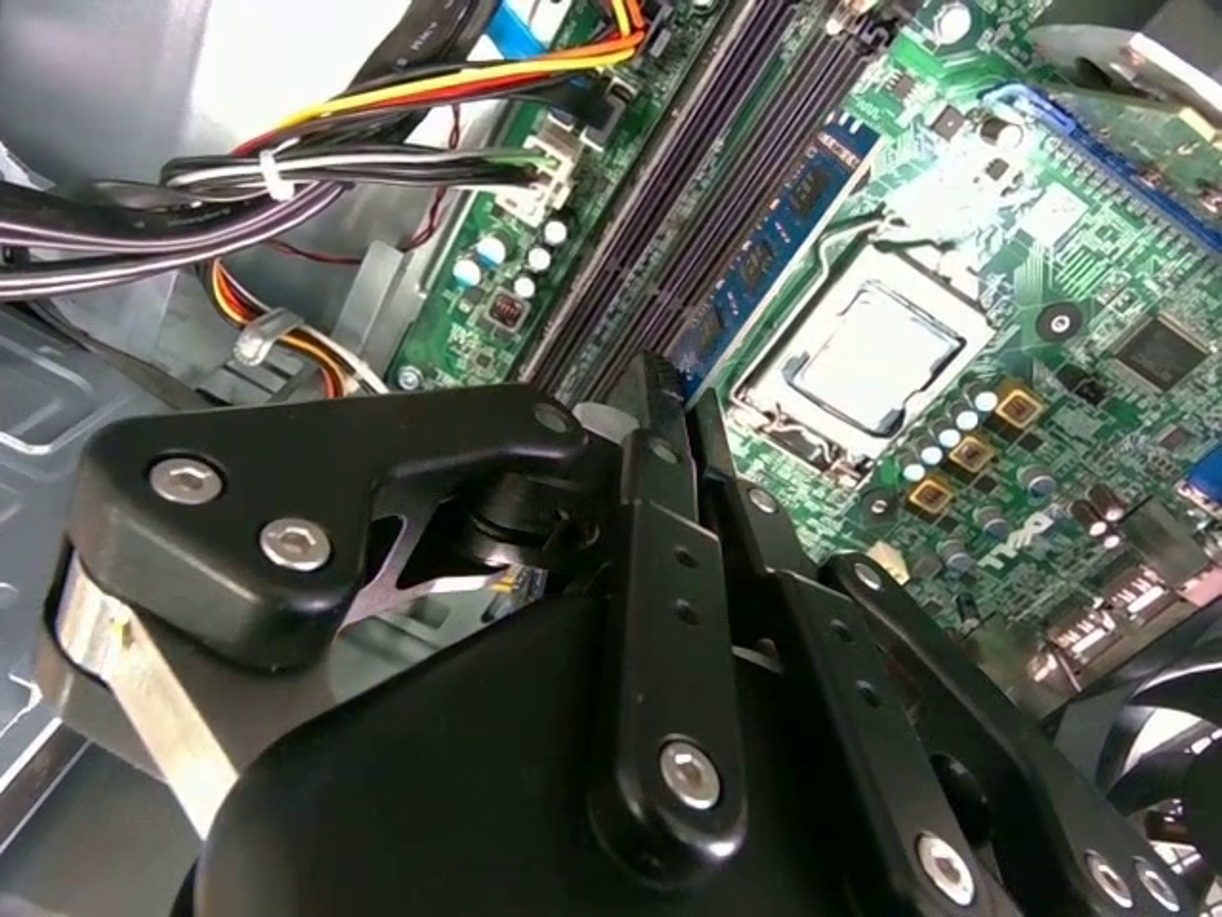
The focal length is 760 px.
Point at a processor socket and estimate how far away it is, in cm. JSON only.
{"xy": [884, 335], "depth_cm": 21.1}
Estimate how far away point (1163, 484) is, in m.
0.23
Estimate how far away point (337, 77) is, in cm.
21.0
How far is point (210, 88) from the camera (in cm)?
21.6
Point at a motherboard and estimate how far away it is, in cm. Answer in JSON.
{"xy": [930, 266], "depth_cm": 20.3}
